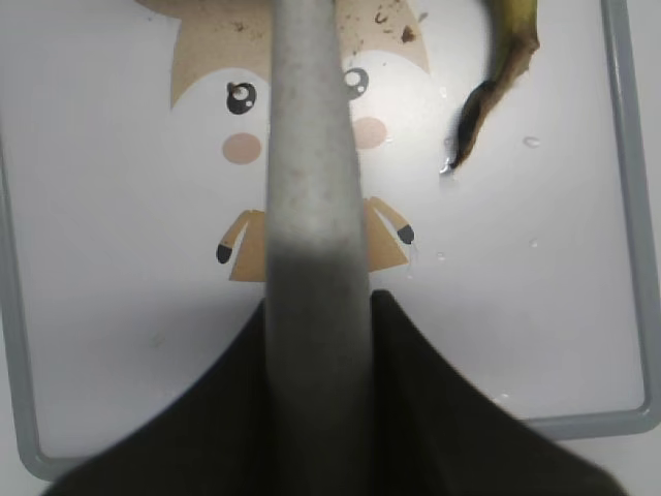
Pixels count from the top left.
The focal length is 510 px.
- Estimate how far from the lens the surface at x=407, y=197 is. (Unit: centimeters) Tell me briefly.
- It's about 17.0 centimetres away.
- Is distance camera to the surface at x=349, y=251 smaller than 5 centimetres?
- No.
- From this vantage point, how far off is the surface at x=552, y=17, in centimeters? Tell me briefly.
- It's roughly 16.4 centimetres from the lens.
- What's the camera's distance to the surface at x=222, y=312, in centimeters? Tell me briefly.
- The depth is 17.6 centimetres.
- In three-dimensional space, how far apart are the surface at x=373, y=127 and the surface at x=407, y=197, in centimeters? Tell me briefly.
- Approximately 2.6 centimetres.
